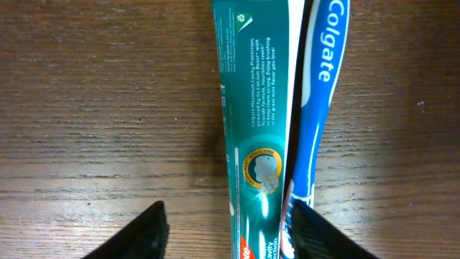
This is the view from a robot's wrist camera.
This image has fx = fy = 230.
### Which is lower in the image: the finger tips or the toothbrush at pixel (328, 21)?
The finger tips are lower in the image.

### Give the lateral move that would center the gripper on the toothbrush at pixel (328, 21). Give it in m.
Lining my fingers up with the toothbrush at pixel (328, 21) takes a sideways move of 0.034 m right.

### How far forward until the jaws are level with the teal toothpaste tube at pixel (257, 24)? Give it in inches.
To be level with the teal toothpaste tube at pixel (257, 24), the gripper must still advance 0.5 in.

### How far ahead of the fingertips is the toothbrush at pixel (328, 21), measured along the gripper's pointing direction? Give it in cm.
The axial distance from the jaws to the toothbrush at pixel (328, 21) is 1.7 cm.

